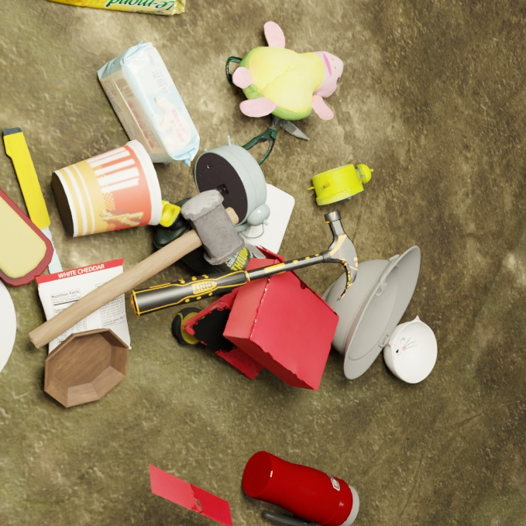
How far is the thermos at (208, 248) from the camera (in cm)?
109.6
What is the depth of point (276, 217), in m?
1.14
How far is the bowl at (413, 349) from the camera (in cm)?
133.4
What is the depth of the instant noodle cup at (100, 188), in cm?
99.5
